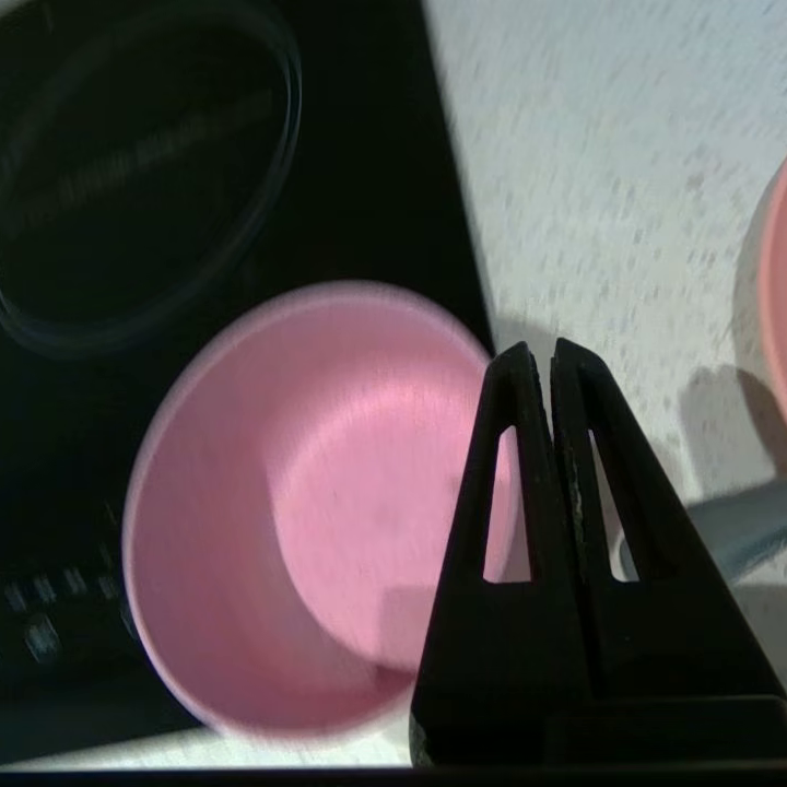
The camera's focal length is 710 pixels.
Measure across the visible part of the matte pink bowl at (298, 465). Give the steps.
Physical span ≈ 11.7 cm
Edge pixels: (238, 729), (341, 283)
Span in pixels = √((341 − 238)² + (729 − 283)²) = 458 px
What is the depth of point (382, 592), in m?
0.211
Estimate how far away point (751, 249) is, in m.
0.217
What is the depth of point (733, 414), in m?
0.199
